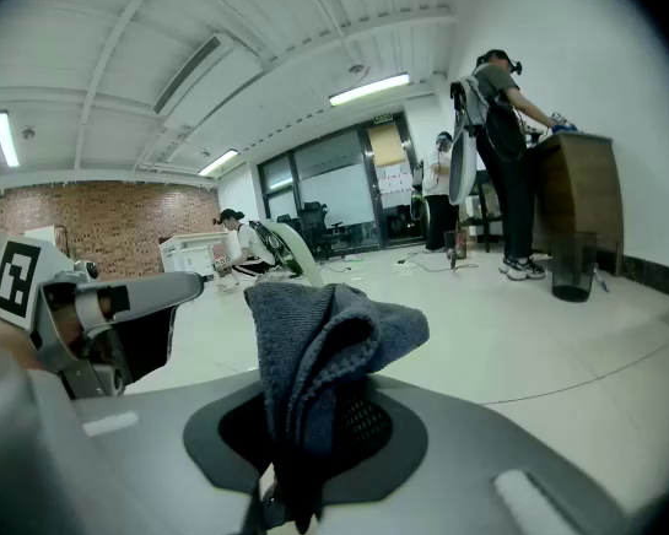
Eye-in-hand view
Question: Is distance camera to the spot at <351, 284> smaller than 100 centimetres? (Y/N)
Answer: N

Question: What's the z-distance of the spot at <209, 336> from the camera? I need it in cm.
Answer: 75.5 centimetres

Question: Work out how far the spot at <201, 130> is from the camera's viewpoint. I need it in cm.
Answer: 236.3 centimetres

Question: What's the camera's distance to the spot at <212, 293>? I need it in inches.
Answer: 74.6 inches

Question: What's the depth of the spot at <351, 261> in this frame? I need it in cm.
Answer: 256.2 centimetres

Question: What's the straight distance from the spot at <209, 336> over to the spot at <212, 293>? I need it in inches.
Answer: 55.1 inches

